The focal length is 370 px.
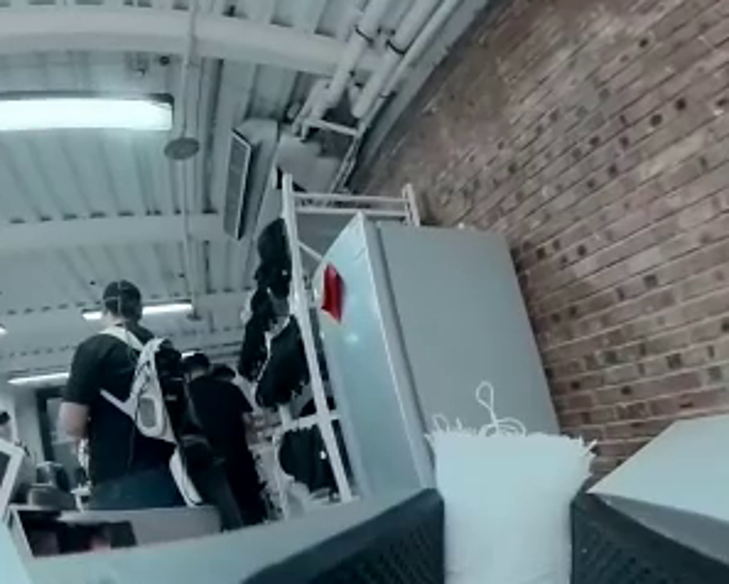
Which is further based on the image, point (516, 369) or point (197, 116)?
point (197, 116)

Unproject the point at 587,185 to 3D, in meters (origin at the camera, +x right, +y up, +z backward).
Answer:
(0.657, 0.347, -0.977)

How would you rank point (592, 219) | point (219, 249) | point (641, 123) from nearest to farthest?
point (641, 123), point (592, 219), point (219, 249)

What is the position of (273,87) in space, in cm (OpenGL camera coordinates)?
(-60.8, 122.5, -224.8)

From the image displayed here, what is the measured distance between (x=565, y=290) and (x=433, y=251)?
0.46 m

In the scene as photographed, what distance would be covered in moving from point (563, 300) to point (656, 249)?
0.37m

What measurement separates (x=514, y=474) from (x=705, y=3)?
48.89 inches

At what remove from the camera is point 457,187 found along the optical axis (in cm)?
160.4

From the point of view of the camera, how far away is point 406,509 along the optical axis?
3.75 inches

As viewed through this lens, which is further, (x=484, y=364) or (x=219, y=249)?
(x=219, y=249)

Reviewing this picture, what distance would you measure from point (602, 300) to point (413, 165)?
130.6 cm

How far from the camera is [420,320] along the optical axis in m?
1.00

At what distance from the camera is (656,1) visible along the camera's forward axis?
27.26 inches

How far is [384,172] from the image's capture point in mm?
2281

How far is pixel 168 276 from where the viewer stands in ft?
14.37

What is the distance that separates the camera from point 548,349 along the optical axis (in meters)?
1.16

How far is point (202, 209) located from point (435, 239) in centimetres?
285.1

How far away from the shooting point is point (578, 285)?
103.2 centimetres

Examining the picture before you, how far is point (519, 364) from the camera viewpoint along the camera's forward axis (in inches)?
42.23

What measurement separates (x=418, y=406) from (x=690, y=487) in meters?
0.64

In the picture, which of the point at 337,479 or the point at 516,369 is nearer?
the point at 516,369

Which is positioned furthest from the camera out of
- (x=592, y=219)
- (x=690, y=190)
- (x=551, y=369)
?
(x=551, y=369)

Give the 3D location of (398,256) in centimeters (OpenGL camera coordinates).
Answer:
(9.1, 9.9, -104.2)
